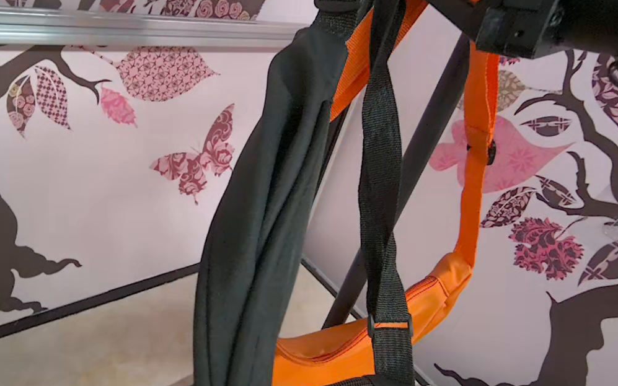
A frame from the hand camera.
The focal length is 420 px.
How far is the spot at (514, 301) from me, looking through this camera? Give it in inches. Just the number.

28.7

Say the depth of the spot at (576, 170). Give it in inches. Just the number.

26.0

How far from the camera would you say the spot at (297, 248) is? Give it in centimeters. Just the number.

10.5

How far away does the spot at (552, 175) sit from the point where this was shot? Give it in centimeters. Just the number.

67.8

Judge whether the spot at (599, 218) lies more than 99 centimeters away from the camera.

No

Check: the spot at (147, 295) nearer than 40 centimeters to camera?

No

